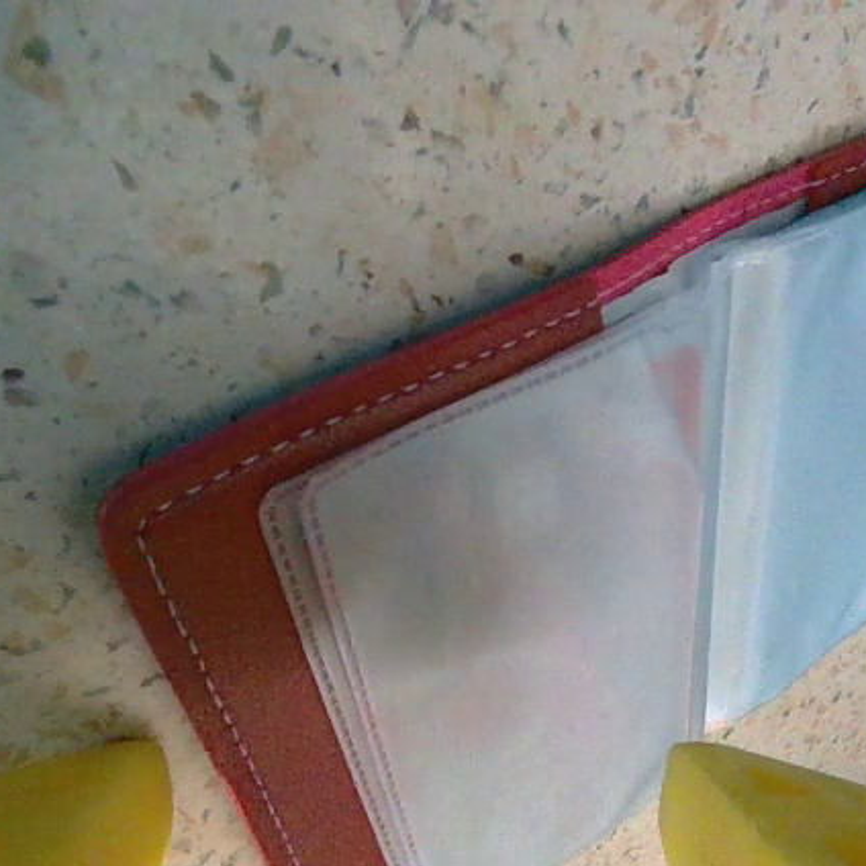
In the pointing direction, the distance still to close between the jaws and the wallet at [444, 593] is 10 millimetres.
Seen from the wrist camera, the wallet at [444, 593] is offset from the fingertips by 4 millimetres to the right.
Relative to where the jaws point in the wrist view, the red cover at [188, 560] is 32 millimetres up.
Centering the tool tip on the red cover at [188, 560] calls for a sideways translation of 21 millimetres to the left.
